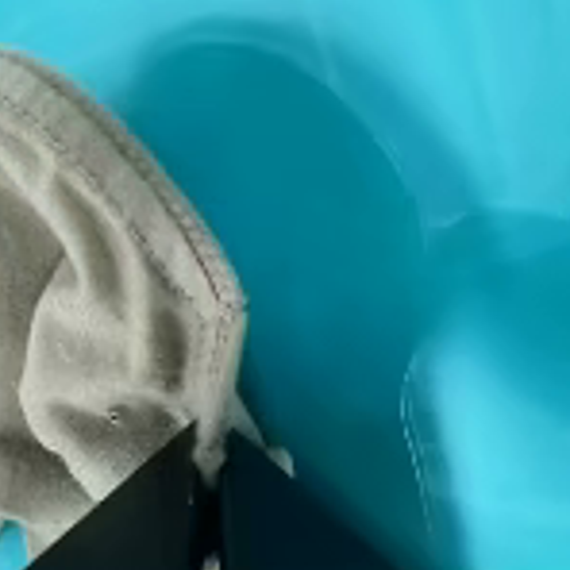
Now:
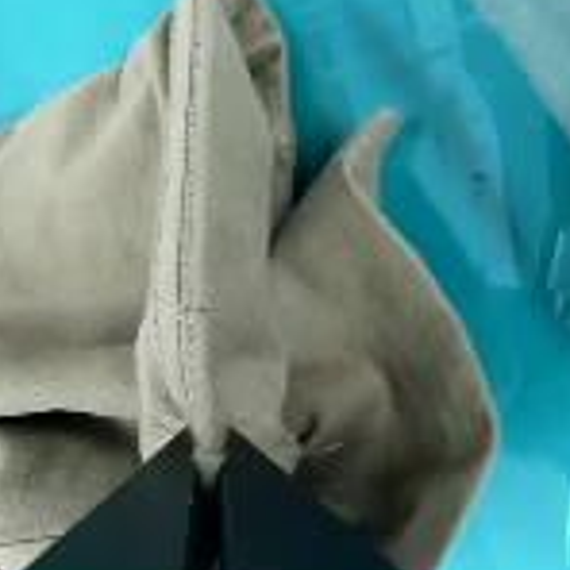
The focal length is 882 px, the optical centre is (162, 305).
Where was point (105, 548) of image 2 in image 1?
on the gripper
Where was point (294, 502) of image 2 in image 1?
on the gripper
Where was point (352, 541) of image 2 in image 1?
on the gripper
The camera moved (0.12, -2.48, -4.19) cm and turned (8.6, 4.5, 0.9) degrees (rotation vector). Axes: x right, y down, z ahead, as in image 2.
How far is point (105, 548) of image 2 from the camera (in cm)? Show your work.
In image 1: it moves with the camera, so can't triangulate
Depth by eye ≈ 11.3 cm
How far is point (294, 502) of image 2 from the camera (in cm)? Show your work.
In image 1: it moves with the camera, so can't triangulate
Depth by eye ≈ 12.9 cm
